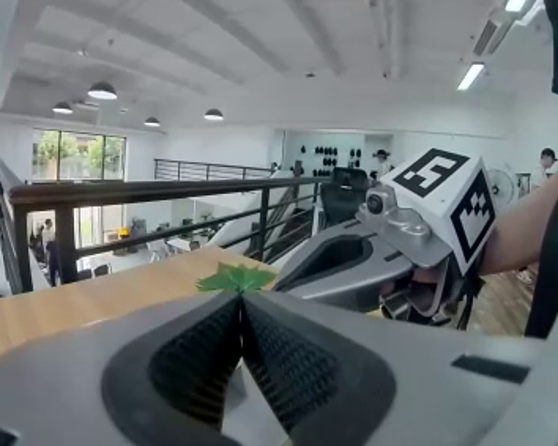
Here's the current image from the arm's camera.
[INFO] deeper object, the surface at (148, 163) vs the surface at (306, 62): the surface at (148, 163)
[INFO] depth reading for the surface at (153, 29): 3.3 meters
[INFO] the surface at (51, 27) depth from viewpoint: 2.3 meters
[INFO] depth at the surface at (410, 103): 5.0 meters
